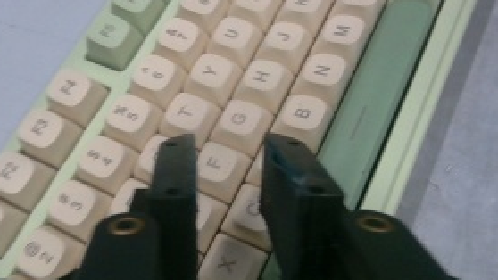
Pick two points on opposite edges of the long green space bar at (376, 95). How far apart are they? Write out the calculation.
True size ≈ 1.7 cm
Opposite edges: (350, 85), (398, 105)
Apparent size = sqrt((398 - 350)^2 + (105 - 85)^2) = 52 px
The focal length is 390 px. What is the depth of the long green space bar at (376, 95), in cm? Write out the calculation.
Depth = focal length * true size / apparent size = 390 * 1.7 / 52 = 12.8 cm
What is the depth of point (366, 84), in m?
0.132
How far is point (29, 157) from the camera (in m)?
0.145
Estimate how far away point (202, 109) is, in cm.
13.8
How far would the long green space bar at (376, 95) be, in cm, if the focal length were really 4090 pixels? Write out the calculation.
Depth = focal length * true size / apparent size = 4090 * 1.7 / 52 = 133.7 cm
